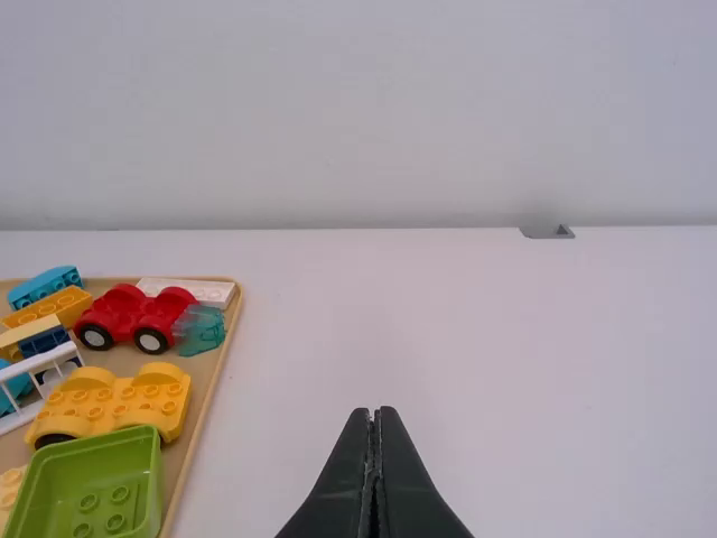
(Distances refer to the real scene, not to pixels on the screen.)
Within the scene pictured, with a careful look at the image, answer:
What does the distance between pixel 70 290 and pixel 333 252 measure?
0.263m

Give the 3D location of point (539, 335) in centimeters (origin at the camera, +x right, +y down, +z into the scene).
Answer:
(15.5, 5.6, 39.5)

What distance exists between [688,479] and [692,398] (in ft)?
0.260

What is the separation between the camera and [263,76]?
487mm

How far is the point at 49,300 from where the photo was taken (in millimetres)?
387

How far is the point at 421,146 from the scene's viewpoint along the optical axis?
53.7 cm

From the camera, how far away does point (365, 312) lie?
1.380 feet

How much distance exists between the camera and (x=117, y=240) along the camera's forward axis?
1.737 ft

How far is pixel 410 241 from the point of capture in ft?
1.759

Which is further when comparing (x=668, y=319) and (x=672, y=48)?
(x=672, y=48)

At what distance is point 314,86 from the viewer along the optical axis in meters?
0.495

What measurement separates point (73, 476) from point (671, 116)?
67.7cm

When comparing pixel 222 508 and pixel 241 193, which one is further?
pixel 241 193

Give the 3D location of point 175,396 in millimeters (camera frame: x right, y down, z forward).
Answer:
(-136, 86, 306)

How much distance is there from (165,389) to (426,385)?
194 mm

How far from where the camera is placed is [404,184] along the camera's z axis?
56.2 centimetres

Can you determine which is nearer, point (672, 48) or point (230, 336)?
point (230, 336)

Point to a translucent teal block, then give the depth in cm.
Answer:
(199, 330), 36.1 cm
